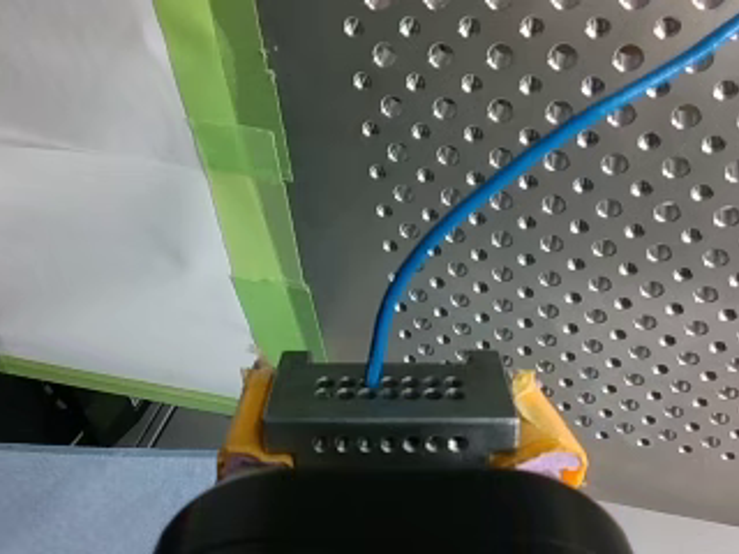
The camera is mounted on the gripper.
The range from the camera to the spot at pixel (x=687, y=317) is 289 millimeters.
Of the spot at pixel (x=463, y=280) and the spot at pixel (x=121, y=370), nearest the camera position is the spot at pixel (x=463, y=280).
In the depth comparison of the spot at pixel (x=666, y=93) and the spot at pixel (x=144, y=261), the closer one is the spot at pixel (x=666, y=93).
Between the spot at pixel (x=130, y=414) and the spot at pixel (x=31, y=218), the object deeper in the scene is the spot at pixel (x=130, y=414).
As the crow flies, the spot at pixel (x=121, y=370) to the spot at pixel (x=130, y=414) is 560 millimeters.
The estimated distance from the spot at pixel (x=144, y=261) to the spot at pixel (x=463, y=280) is 179 millimeters.
